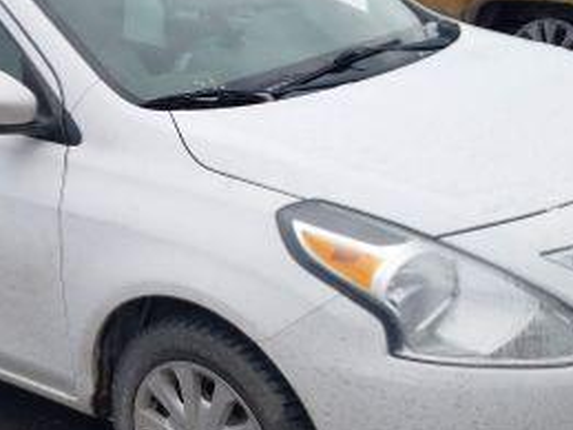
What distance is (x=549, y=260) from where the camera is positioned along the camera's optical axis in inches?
100

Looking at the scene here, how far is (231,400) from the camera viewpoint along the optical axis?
2823 millimetres

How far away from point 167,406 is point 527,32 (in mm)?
4497

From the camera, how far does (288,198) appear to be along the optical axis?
272cm

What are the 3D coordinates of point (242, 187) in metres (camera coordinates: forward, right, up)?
(2.78, -0.11, 0.07)

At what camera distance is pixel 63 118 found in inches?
122

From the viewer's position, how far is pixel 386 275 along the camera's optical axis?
8.33 ft

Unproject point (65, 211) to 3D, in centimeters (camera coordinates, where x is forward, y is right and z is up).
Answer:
(304, -60, 1)

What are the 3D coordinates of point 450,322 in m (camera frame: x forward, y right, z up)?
(2.53, 0.35, -0.24)

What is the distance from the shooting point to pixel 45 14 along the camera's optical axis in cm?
325

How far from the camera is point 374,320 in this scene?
253 cm

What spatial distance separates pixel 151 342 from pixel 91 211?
1.25 feet

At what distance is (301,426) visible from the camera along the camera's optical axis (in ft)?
8.92

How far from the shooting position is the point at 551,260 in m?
2.55

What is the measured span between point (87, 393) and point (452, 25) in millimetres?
1889
